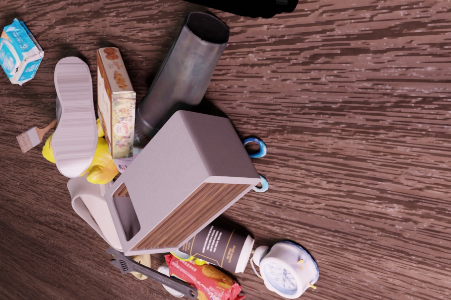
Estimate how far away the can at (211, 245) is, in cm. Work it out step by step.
Edge pixels: (180, 247), (243, 272)
Physical size across the line of sight ≈ 12.3 cm
Size in pixels = sqrt((243 - 180)^2 + (272 - 247)^2) = 68 px
Focal length ≈ 460 px
Distance from the camera = focal length * physical size / size in pixels = 460 * 12.3 / 68 = 83.2 cm
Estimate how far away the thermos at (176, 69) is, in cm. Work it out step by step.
Edge pixels: (214, 15), (144, 143)
Physical size across the line of sight ≈ 22.3 cm
Size in pixels = sqrt((214 - 144)^2 + (143 - 15)^2) = 146 px
Distance from the camera = focal length * physical size / size in pixels = 460 * 22.3 / 146 = 70.3 cm
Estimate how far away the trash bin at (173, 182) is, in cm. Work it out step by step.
Edge pixels: (117, 233), (238, 135)
Physical size across the line of sight ≈ 24.8 cm
Size in pixels = sqrt((238 - 117)^2 + (233 - 135)^2) = 156 px
Distance from the camera = focal length * physical size / size in pixels = 460 * 24.8 / 156 = 73.1 cm
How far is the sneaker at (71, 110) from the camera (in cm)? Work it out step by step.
Edge pixels: (74, 56), (73, 177)
Physical size across the line of sight ≈ 24.5 cm
Size in pixels = sqrt((74 - 73)^2 + (177 - 56)^2) = 121 px
Distance from the camera = focal length * physical size / size in pixels = 460 * 24.5 / 121 = 93.1 cm
